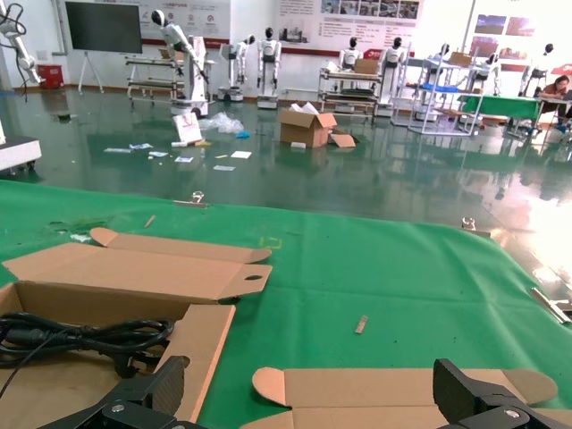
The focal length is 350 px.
Q: I'm wondering how far the holed box at pixel <133, 273> is from point <192, 62>.
(A) 463.2 centimeters
(B) 323.7 centimeters
A: A
Q: What's the camera depth reading for the plain lid at pixel <394, 390>?
(A) 16.8 centimeters
(B) 8.0 centimeters
(C) 3.8 centimeters
(D) 35.5 centimeters
A: D
Q: If I'm looking through this camera, how far away is the holed box at pixel <133, 273>?
(A) 26.2 centimeters
(B) 15.1 centimeters
(C) 45.3 centimeters
(D) 78.6 centimeters
A: C
Q: Depth reading at point <192, 62>?
(A) 2127.5 centimeters
(B) 447.3 centimeters
(C) 205.1 centimeters
(D) 975.5 centimeters
A: B
Q: Is point <485, 131> farther from the camera than point <272, 192>?
(A) Yes
(B) No
A: A
Q: distance from camera to point <298, 340>?
(A) 72.7 centimeters
(B) 41.9 centimeters
A: B
Q: what is distance between point <485, 131> and the plain lid at pixel <394, 390>
(A) 1687.0 centimeters
(B) 982.5 centimeters
(C) 2896.8 centimeters
(D) 572.2 centimeters
A: D
Q: Give me the range from the camera to point <437, 249>.
(A) 63.5 centimeters
(B) 163.2 centimeters
(C) 261.7 centimeters
(D) 101.8 centimeters
A: A
